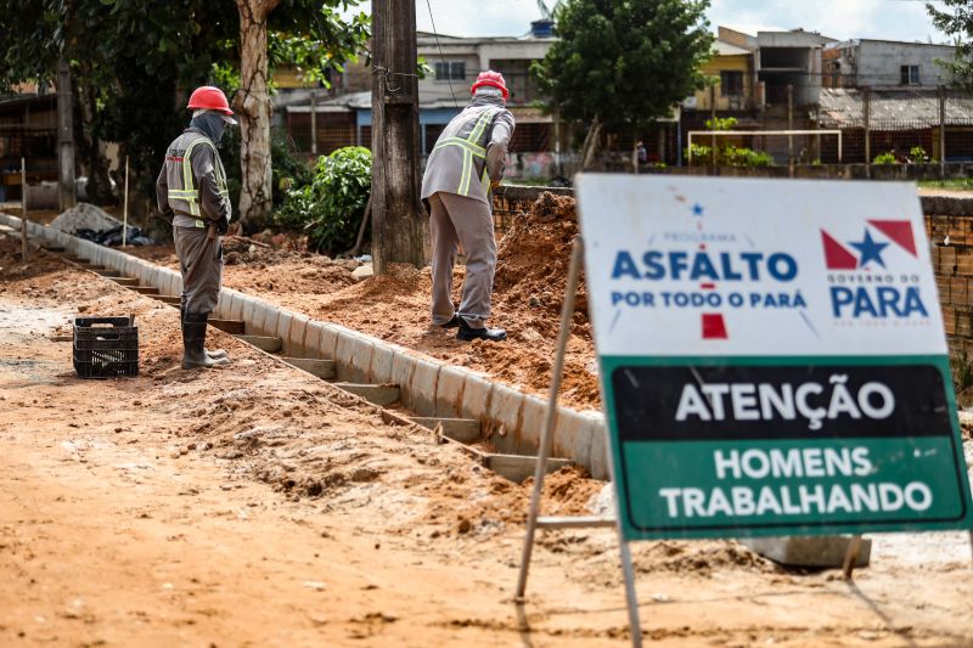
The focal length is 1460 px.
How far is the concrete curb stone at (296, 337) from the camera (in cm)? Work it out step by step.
Endpoints: (298, 313), (298, 356)
True size: about 36.6 cm
Size in the image = 356 - 313 = 43 px
Distance = focal length * true size / size in the image = 1460 * 36.6 / 43 = 1242.7 cm
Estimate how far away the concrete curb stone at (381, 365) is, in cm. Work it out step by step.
Endpoints: (381, 342), (380, 383)
True size: about 29.7 cm
Size in the image = sqrt((381 - 380)^2 + (383 - 342)^2) = 41 px
Distance = focal length * true size / size in the image = 1460 * 29.7 / 41 = 1057.6 cm
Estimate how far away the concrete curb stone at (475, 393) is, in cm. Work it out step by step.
Endpoints: (480, 373), (471, 417)
True size: about 27.9 cm
Size in the image = sqrt((480 - 471)^2 + (417 - 373)^2) = 45 px
Distance = focal length * true size / size in the image = 1460 * 27.9 / 45 = 905.2 cm
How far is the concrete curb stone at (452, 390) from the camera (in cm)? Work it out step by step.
Endpoints: (453, 365), (447, 416)
True size: about 33.1 cm
Size in the image = sqrt((453 - 447)^2 + (416 - 365)^2) = 51 px
Distance = focal length * true size / size in the image = 1460 * 33.1 / 51 = 947.6 cm
